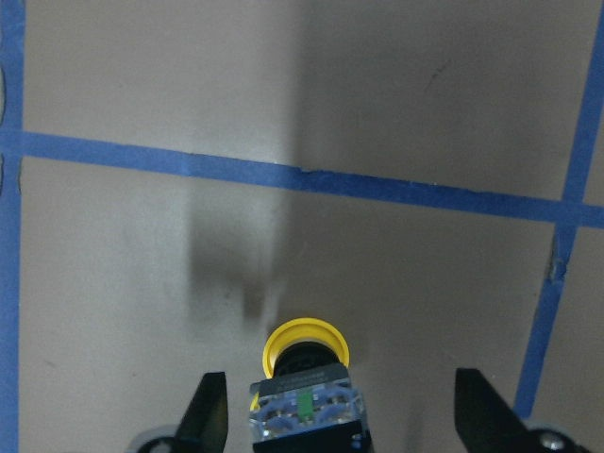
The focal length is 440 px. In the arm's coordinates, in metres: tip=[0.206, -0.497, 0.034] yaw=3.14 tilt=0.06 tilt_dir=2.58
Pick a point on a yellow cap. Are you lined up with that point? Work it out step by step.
Yellow cap: at (300, 329)
Spot straight below the gripper: (338, 385)
Offset right in the image ≈ -0.012 m
Offset up in the image ≈ 0.008 m
Image right, in the arm's axes = (cos(yaw), sin(yaw)) = (cos(3.14), sin(3.14)) = (-1.000, 0.002)
Image up, in the arm's axes = (-sin(yaw), cos(yaw)) = (-0.002, -1.000)
Move = offset right · image right + offset up · image up = -0.012 · (-1.000, 0.002) + 0.008 · (-0.002, -1.000) = (0.012, -0.008) m
New position = tip + move = (0.206, -0.497) + (0.012, -0.008) = (0.218, -0.505) m
Distance to move = √(0.012² + (-0.008)²) = 0.014 m
Lined up (within 0.02 m)? 0.014 < 0.02, so yes
